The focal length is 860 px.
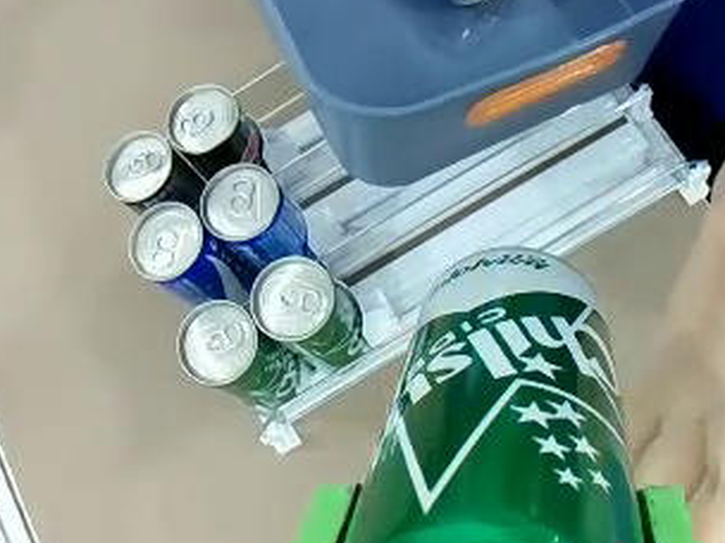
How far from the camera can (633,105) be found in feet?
2.099

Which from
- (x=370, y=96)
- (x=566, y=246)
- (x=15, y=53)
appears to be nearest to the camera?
(x=370, y=96)

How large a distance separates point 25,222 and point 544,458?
27.85 inches

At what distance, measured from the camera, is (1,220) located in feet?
2.443

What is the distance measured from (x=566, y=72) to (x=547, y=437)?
0.298 meters

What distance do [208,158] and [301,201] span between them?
0.384 ft

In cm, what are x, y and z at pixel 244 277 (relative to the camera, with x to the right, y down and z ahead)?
(-8.3, 0.4, 60.1)

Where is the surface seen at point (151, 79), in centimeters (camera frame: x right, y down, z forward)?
(-19.2, -17.2, 74.9)

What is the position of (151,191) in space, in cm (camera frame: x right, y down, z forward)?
(-14.3, -5.4, 57.0)

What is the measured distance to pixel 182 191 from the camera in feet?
1.965

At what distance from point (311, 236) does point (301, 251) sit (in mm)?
77

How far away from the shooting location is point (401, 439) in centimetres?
13.3

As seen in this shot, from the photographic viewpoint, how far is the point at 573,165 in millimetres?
643

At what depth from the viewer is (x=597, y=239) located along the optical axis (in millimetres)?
627

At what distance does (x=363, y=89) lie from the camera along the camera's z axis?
43.6cm

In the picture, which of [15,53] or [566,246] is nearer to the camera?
[566,246]

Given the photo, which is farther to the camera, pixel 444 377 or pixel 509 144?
pixel 509 144

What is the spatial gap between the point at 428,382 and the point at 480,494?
40 millimetres

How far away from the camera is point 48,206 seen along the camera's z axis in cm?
73.6

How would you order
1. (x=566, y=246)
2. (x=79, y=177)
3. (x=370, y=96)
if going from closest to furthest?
(x=370, y=96) → (x=566, y=246) → (x=79, y=177)

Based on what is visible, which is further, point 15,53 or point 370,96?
point 15,53

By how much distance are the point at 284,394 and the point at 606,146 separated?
1.008 ft

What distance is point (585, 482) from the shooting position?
0.114 m
